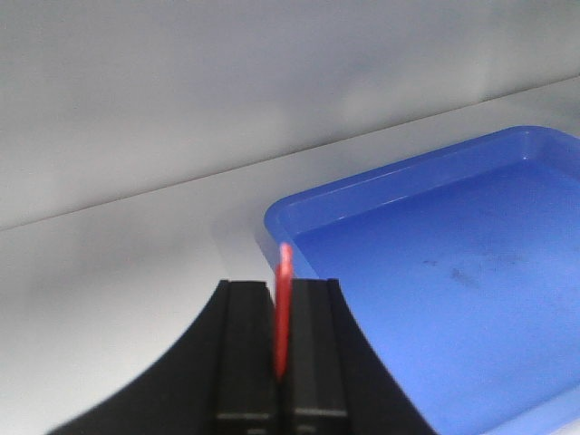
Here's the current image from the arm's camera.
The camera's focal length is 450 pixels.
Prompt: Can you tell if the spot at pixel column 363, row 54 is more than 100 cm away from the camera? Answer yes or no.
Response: No

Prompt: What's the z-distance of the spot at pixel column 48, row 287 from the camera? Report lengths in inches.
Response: 16 in from the camera.

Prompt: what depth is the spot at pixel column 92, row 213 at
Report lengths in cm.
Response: The spot at pixel column 92, row 213 sits about 49 cm away.

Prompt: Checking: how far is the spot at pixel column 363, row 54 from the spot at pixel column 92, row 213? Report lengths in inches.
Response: It comes to 14 in.

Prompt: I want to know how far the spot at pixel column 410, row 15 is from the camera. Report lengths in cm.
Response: 54 cm from the camera.

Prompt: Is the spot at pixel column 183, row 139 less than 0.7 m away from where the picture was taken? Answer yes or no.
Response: Yes

